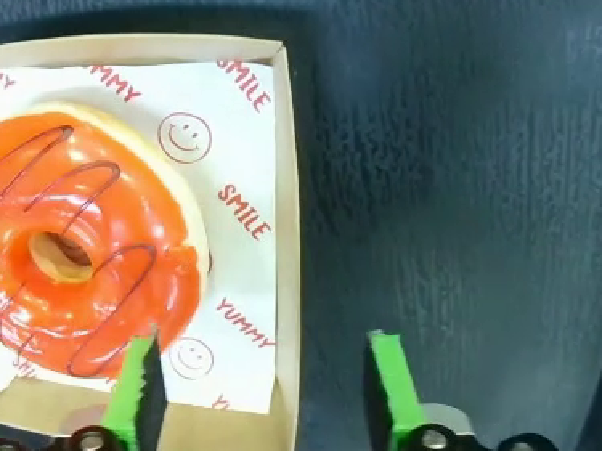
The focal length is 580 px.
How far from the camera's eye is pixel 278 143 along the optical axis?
172 millimetres

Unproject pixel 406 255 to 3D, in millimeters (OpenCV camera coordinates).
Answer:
(37, 11, 199)

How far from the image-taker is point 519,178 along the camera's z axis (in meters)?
0.185

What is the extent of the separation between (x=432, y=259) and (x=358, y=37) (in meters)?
0.079

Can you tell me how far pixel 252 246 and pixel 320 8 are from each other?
0.078m

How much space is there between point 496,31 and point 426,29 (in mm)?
22

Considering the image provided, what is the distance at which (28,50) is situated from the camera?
155 mm

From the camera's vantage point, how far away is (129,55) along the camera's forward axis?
6.28 inches

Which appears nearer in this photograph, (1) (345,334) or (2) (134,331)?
(2) (134,331)

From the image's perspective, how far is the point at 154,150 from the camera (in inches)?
6.64

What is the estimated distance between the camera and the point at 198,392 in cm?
21.5

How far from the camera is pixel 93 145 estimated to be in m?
0.152

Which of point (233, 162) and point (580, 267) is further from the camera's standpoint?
point (580, 267)

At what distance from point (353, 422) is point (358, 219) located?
3.67 inches

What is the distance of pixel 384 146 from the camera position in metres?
0.183

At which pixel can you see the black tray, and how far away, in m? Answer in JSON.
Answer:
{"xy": [492, 130], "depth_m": 0.179}

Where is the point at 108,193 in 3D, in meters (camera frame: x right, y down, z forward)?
(-0.053, -0.009, 0.155)

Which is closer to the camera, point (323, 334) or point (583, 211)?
point (583, 211)
